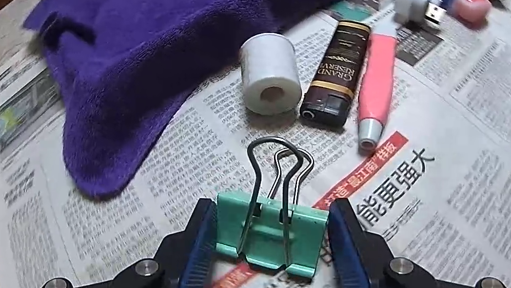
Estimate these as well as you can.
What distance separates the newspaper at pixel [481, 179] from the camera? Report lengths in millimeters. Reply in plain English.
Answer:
Seen from the camera, the newspaper at pixel [481, 179] lies at a depth of 130 mm.
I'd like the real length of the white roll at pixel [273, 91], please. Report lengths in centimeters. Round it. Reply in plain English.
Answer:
A ruler laid along the white roll at pixel [273, 91] would read about 4 cm.
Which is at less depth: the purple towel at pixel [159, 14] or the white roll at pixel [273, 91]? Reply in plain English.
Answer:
Comparing the purple towel at pixel [159, 14] and the white roll at pixel [273, 91], the smaller distance from the camera belongs to the white roll.
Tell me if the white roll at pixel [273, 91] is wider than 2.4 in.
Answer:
No.
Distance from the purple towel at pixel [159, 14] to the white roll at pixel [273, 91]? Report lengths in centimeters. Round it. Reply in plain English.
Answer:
The segment joining the white roll at pixel [273, 91] and the purple towel at pixel [159, 14] has a length of 14 cm.
